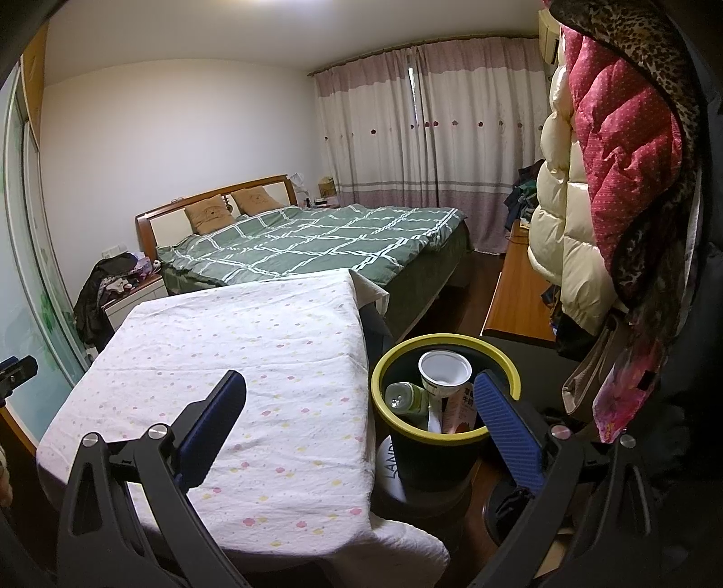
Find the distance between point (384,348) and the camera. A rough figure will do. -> approx. 0.8 m
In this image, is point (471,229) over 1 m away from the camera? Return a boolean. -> true
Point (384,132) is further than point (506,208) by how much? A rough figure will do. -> approx. 0.4 m
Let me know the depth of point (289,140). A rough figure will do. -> approx. 3.1 m
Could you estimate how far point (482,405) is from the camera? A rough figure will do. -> approx. 0.1 m
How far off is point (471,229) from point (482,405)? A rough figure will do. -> approx. 3.1 m
